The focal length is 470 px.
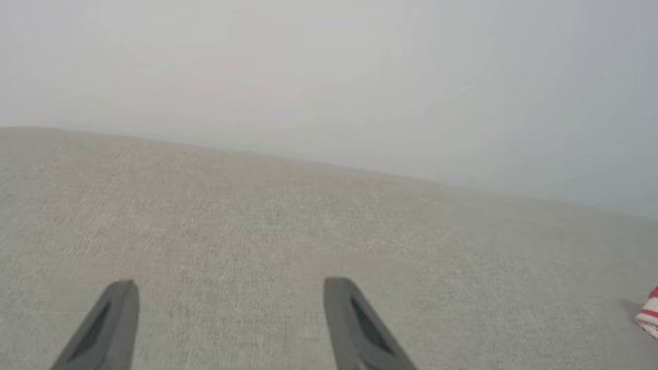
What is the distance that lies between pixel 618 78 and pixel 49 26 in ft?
2.357

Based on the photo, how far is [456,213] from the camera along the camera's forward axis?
0.415 metres

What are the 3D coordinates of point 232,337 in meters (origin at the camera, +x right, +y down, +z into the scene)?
(-0.052, 0.083, 0.246)

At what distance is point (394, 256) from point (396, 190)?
0.349 ft

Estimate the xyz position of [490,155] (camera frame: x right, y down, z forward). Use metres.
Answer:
(0.218, -0.039, 0.702)

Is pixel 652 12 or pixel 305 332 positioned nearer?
pixel 305 332

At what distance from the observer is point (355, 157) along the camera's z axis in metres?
0.674

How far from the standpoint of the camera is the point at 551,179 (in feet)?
2.408

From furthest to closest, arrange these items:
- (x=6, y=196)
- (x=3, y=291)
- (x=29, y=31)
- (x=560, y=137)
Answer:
(x=560, y=137)
(x=29, y=31)
(x=6, y=196)
(x=3, y=291)

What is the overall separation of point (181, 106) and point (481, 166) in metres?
0.423

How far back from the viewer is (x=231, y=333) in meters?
0.248

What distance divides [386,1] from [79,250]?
455mm

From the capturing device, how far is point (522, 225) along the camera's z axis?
1.384ft

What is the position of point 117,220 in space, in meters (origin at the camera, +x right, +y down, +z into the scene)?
(-0.149, 0.025, 0.311)

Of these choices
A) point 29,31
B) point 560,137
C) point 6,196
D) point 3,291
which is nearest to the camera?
point 3,291

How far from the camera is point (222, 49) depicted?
0.579 meters

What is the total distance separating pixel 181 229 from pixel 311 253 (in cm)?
9.2

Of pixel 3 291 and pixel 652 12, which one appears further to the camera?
pixel 652 12

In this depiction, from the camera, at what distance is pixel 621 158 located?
2.397 ft

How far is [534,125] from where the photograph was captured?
0.686 metres

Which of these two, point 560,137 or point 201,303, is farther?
point 560,137

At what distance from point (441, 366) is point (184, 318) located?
5.62 inches

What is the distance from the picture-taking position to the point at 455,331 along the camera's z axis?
28.9 centimetres
